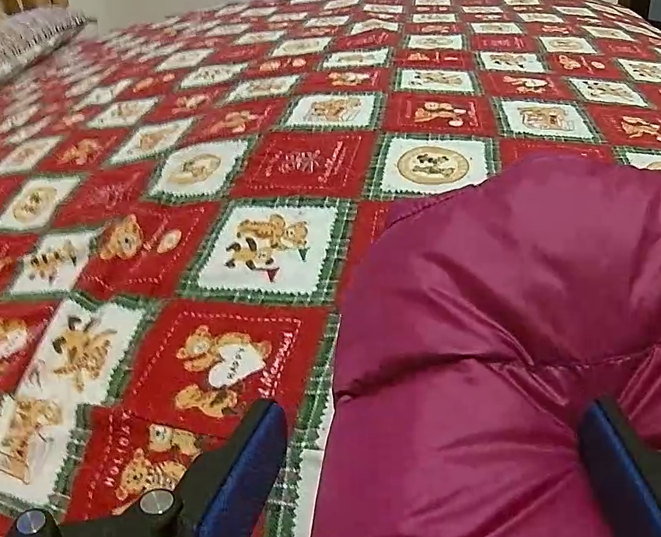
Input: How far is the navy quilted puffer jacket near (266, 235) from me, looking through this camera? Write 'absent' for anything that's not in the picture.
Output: absent
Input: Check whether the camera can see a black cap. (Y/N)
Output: N
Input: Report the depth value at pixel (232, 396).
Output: Measured from the camera, pixel (232, 396) is 20.8cm away.
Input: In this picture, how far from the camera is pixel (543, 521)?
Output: Pixel (543, 521) appears at a camera distance of 7.9cm.
